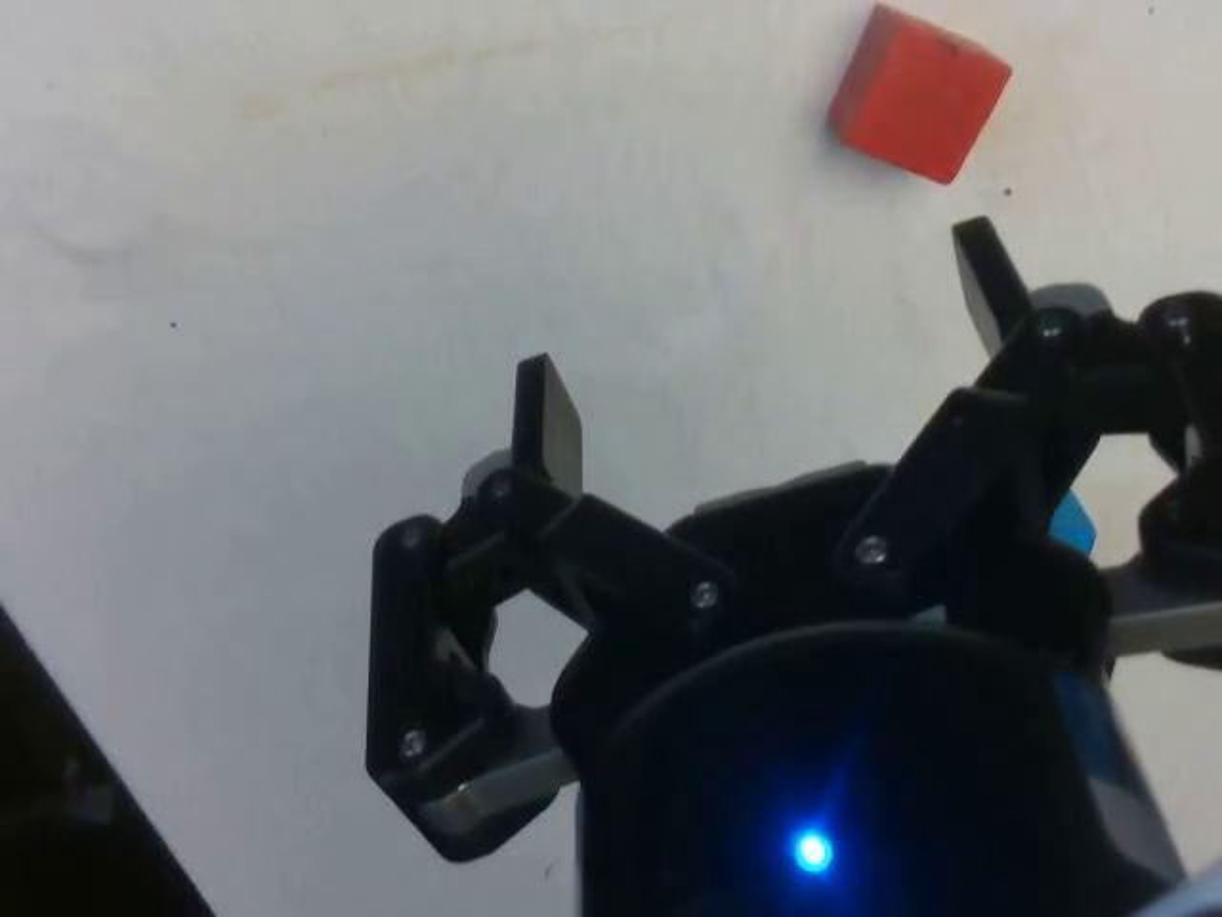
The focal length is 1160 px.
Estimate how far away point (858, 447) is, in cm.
58.1
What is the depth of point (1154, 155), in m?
0.51
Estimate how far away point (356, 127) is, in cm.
50.9
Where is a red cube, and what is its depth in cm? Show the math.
Position in the image: (919, 92)
Endpoints: (849, 67), (985, 127)
Apparent span = sqrt((985 - 849)^2 + (127 - 67)^2) = 149 px
Physical span: about 6.2 cm
Depth = focal length * physical span / apparent span = 1160 * 6.2 / 149 = 48.3 cm
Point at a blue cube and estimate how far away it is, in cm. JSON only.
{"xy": [1075, 520], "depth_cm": 55.1}
